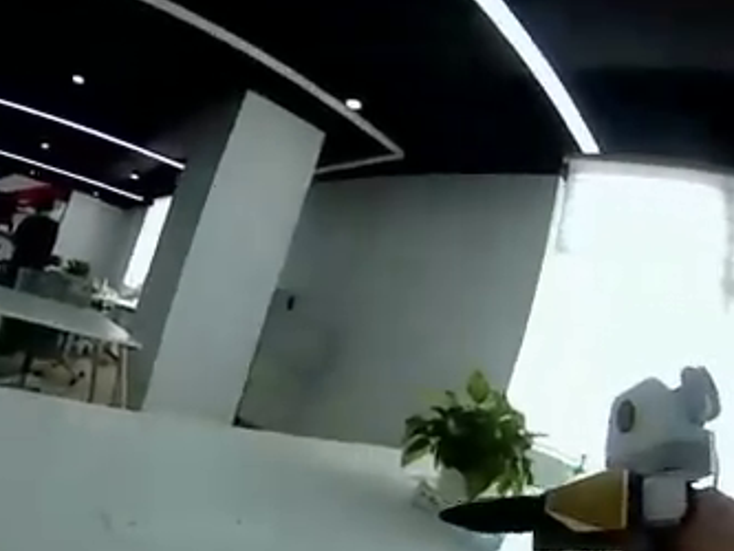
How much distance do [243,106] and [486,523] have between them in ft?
9.813

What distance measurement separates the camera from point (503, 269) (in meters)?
2.866

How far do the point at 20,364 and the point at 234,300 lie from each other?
5.475ft

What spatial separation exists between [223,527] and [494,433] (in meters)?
0.728

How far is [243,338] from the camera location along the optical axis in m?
3.028

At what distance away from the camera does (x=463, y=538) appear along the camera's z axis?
3.125ft

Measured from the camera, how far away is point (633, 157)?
8.120 feet

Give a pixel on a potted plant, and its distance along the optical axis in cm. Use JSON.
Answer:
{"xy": [475, 439], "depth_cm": 110.2}

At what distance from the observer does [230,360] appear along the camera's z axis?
2972 mm

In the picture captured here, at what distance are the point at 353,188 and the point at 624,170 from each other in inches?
87.56

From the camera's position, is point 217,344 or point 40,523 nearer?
point 40,523

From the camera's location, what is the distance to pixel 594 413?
2255 millimetres

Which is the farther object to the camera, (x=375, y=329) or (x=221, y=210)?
(x=375, y=329)

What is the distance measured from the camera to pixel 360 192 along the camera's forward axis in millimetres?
3892

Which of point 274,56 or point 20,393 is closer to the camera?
point 20,393

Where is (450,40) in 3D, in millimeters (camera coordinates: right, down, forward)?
(526, -1332, 2385)

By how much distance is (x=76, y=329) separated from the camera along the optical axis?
2.054m

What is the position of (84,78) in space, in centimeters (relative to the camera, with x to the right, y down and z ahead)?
(-232.7, -187.1, 330.6)
